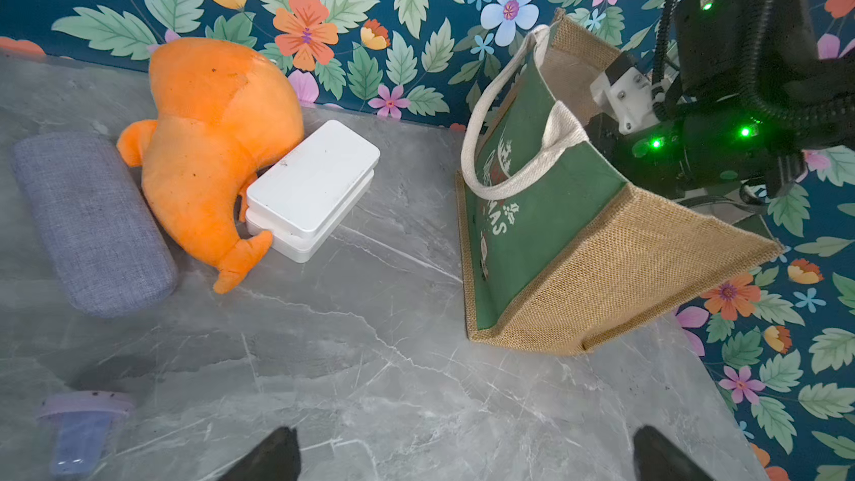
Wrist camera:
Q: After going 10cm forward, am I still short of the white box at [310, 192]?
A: yes
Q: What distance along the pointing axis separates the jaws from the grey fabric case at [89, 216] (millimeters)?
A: roughly 168mm
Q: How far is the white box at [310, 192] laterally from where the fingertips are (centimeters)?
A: 15.2cm left
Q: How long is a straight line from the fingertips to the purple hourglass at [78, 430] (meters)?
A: roughly 0.264m
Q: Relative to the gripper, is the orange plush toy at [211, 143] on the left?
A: yes
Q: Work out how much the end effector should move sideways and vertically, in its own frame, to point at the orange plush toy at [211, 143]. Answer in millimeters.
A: 219mm left and 32mm up
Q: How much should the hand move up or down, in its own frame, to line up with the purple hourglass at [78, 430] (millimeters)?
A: 95mm down
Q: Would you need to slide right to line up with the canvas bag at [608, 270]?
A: yes
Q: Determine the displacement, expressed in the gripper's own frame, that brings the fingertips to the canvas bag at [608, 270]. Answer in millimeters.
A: 117mm right, 60mm down and 192mm forward
